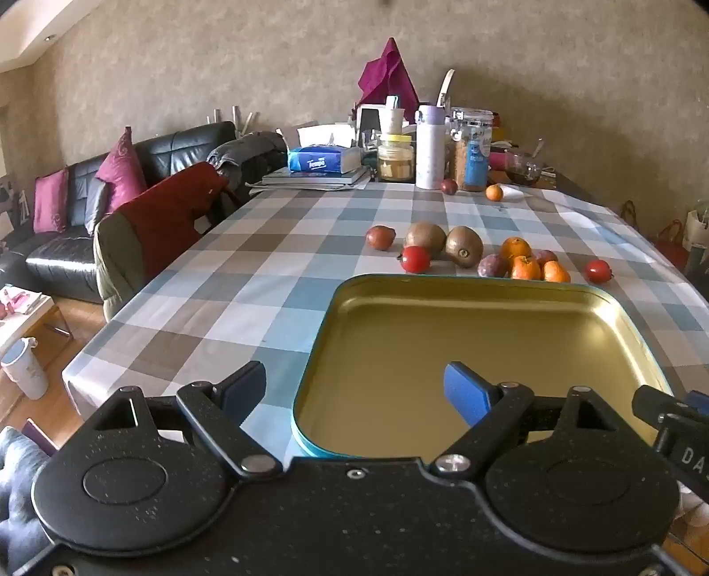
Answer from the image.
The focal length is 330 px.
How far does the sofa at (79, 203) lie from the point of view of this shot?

roughly 186.0 cm

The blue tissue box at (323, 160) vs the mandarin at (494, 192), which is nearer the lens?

the mandarin

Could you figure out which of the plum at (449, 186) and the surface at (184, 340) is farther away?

the plum at (449, 186)

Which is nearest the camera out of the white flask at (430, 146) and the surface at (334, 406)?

the surface at (334, 406)

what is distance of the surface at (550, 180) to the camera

roughly 83.0 cm

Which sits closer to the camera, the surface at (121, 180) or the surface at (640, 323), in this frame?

the surface at (640, 323)

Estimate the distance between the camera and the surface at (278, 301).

roughly 35.5 cm

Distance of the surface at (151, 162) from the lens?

roughly 173.5 cm

